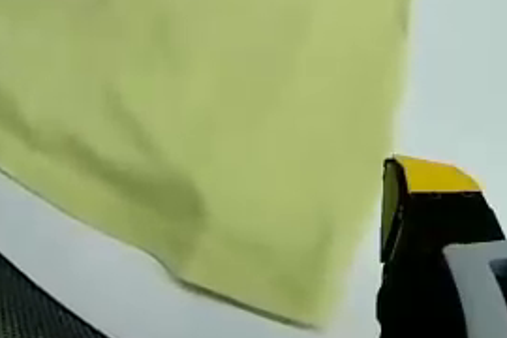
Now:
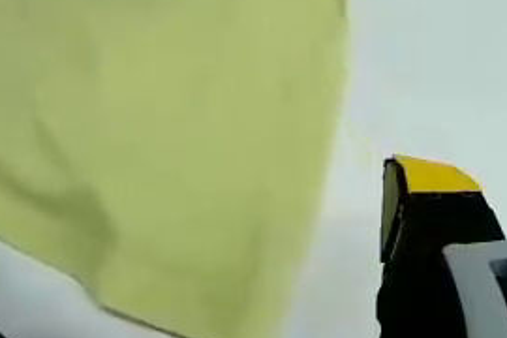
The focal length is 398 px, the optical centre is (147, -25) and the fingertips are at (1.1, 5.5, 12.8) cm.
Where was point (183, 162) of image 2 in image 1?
[261, 149]
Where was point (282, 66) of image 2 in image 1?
[351, 70]
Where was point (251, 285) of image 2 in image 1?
[321, 264]
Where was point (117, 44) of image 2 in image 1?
[192, 33]
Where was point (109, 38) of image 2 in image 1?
[182, 28]
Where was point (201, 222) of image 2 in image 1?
[278, 204]
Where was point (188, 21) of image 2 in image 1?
[262, 19]
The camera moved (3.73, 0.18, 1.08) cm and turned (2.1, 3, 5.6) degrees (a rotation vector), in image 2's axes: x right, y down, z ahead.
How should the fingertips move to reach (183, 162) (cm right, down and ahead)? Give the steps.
Match in image 1: (261, 149)
Lens distortion: too large to triangulate
Depth ≈ 16.2 cm
Right of the camera ≈ 1.6 cm
Down from the camera ≈ 8.3 cm
Offset = (right, down, depth) - fingertips = (1.6, 8.3, 16.2) - (1.1, 5.5, 12.8) = (0.5, 2.8, 3.4) cm
Would the fingertips close on that exact spot? no
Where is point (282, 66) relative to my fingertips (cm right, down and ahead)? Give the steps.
Match in image 1: (351, 70)
Lens distortion: too large to triangulate
Depth ≈ 18.3 cm
Right of the camera ≈ 6.6 cm
Down from the camera ≈ 4.5 cm
Offset = (right, down, depth) - fingertips = (6.6, 4.5, 18.3) - (1.1, 5.5, 12.8) = (5.5, -1.0, 5.5) cm
Would the fingertips close on that exact spot? no
